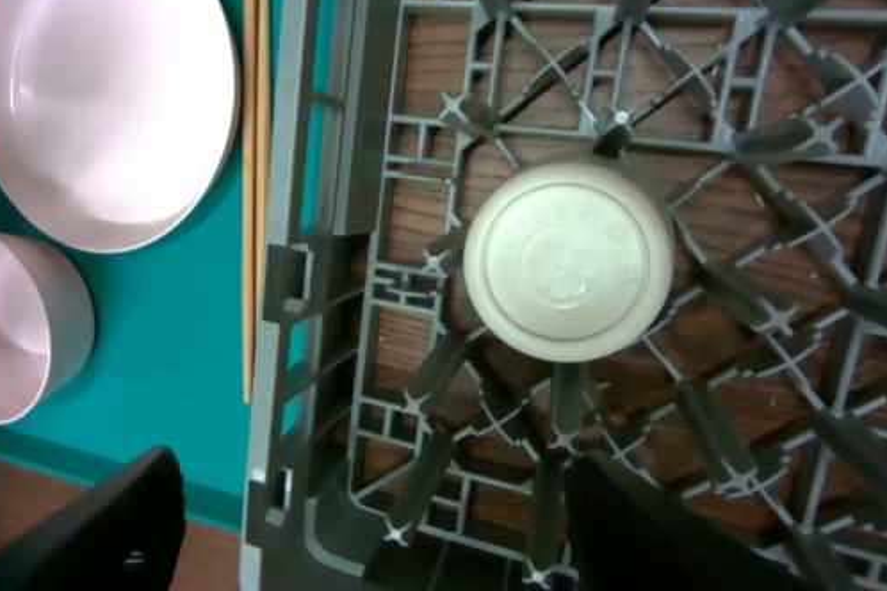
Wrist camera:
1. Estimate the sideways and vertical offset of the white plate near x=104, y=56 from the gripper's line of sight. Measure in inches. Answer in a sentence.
Move the gripper 6.3 inches to the left and 1.8 inches up.
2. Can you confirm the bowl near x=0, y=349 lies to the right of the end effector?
No
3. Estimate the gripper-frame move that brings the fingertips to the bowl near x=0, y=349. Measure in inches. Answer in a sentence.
Go 10.1 inches to the left, 5.6 inches down and 10.2 inches forward.
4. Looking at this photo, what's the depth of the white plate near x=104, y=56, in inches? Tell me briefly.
That's 13.3 inches.
